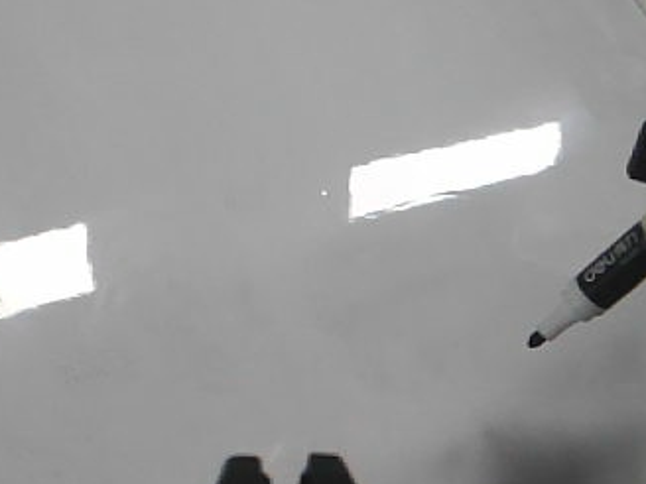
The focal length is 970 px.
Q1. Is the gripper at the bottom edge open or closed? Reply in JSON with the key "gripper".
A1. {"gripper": "open"}

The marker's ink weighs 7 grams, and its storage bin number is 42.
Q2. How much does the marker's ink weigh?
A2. The marker's ink weighs 7 grams.

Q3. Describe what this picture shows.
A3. An uncapped black-tipped marker is at the right over a glossy grey surface with two bright light reflections, and two dark gripper fingertips show at the bottom edge.

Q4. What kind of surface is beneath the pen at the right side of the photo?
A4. A shiny grey surface

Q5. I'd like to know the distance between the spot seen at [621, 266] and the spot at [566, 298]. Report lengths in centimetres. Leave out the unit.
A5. 2.4

